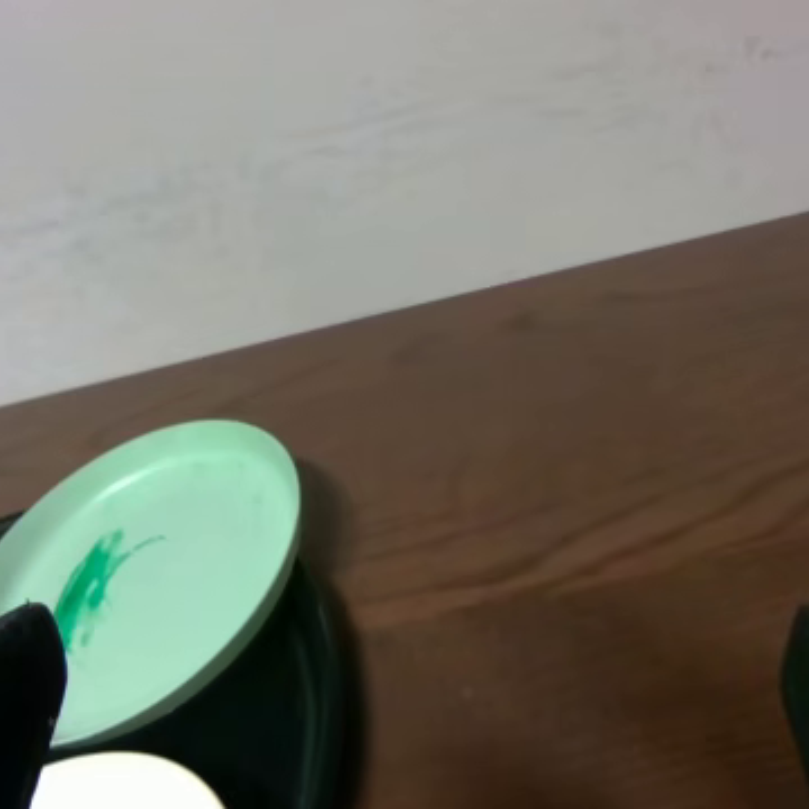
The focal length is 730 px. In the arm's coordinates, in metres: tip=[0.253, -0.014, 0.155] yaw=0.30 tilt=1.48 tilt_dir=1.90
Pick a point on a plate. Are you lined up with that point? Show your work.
Plate: pixel (151, 549)
Spot straight below the gripper: below the picture
Gap right in the picture: about -0.177 m
Gap up in the picture: about 0.221 m
Picture right, in the arm's axes = (cos(yaw), sin(yaw)) = (cos(0.30), sin(0.30)) = (0.955, 0.296)
Picture up, in the arm's axes = (-sin(yaw), cos(yaw)) = (-0.296, 0.955)
Move = gap right * picture right + gap up * picture up = -0.177 * (0.955, 0.296) + 0.221 * (-0.296, 0.955) = (-0.234, 0.159) m
Goal = tip + move = (0.253, -0.014) + (-0.234, 0.159) = (0.019, 0.145) m
Length of the move = sqrt((-0.234)^2 + 0.159^2) = 0.283 m
Lined up (within 0.02 m)? 0.283 >= 0.02, so no
